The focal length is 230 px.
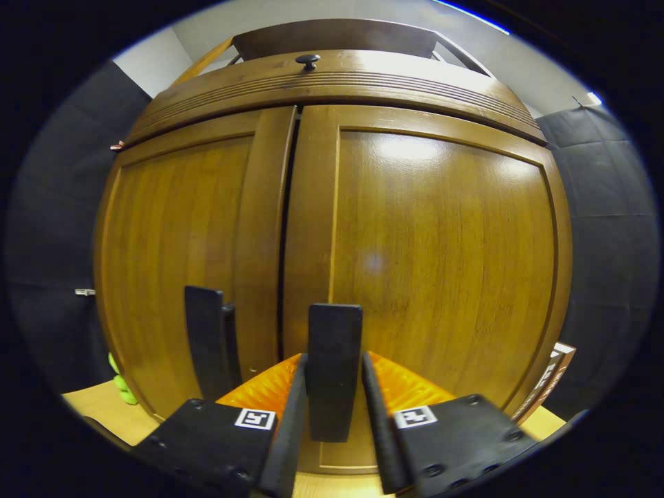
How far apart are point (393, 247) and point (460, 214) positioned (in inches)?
2.41

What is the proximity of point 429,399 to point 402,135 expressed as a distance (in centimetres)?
19.7

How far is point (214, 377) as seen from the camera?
112mm

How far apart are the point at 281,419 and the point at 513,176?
0.832 ft

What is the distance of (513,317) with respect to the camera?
0.444 ft

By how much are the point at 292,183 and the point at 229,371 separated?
0.16m

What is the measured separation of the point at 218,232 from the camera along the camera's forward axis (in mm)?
157

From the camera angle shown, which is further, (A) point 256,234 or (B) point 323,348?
(A) point 256,234

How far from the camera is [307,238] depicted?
151 mm

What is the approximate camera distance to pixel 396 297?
0.478ft

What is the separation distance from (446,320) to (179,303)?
0.22 meters

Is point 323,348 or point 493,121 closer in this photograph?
point 323,348

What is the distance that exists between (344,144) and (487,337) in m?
0.21

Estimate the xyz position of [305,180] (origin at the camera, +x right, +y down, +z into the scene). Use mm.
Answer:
(-19, -56, 154)

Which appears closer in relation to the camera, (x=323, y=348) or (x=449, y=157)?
(x=323, y=348)

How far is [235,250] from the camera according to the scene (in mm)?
155

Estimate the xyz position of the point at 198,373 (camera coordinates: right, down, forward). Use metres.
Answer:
(-0.095, 0.099, 0.113)

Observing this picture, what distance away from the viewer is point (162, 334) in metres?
0.15

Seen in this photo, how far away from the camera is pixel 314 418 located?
106 millimetres

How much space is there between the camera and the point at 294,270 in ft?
0.49

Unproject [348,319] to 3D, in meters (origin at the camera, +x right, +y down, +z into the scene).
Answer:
(0.009, 0.043, 0.115)
